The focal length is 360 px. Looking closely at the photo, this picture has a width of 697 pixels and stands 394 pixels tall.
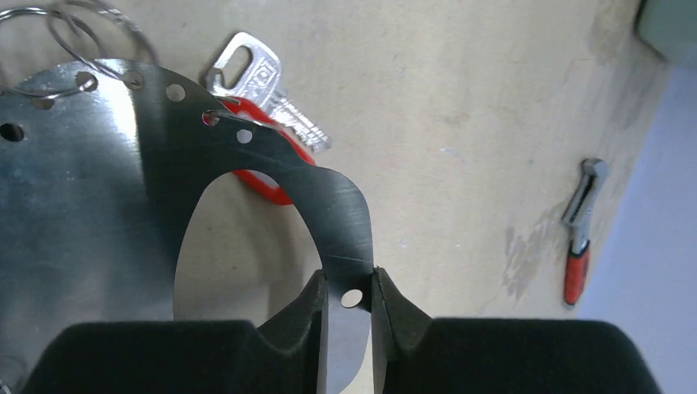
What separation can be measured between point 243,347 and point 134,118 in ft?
0.28

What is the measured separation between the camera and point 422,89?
0.17m

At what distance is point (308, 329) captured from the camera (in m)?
0.08

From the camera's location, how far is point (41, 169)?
87 mm

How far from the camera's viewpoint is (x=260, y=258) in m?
0.14

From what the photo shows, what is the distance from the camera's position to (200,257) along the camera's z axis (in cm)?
12.4

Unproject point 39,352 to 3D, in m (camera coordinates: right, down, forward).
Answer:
(-0.089, 0.042, 0.099)

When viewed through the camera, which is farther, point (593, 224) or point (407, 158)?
point (593, 224)

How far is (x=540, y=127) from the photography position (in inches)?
10.21

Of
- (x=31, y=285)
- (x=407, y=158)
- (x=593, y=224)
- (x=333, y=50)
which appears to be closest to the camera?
(x=31, y=285)

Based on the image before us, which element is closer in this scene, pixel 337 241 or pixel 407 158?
pixel 337 241

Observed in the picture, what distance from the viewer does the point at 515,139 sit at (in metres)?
0.24

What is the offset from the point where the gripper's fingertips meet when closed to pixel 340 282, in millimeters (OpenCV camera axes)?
(-3, 4, -16)

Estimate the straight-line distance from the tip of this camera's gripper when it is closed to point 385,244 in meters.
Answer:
0.04

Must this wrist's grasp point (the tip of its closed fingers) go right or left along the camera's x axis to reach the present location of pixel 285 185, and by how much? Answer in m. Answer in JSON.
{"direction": "left", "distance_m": 0.021}

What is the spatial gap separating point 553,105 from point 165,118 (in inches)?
10.32

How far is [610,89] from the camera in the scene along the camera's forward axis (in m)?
0.33

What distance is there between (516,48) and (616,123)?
24.5cm

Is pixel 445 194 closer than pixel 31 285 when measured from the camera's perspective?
No

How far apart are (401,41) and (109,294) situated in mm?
140

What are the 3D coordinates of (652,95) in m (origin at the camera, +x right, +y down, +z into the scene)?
(0.355, -0.127, 0.421)

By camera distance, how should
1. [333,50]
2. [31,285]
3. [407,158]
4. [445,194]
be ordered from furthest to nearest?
[445,194], [407,158], [333,50], [31,285]

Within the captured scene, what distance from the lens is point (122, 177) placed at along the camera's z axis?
97 millimetres

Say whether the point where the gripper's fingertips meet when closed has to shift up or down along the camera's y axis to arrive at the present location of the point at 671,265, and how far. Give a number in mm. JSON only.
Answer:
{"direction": "down", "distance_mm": 63}

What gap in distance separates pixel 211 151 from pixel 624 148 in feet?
1.59

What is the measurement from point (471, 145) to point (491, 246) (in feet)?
0.33

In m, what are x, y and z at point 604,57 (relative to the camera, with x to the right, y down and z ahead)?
(0.206, -0.120, 0.292)
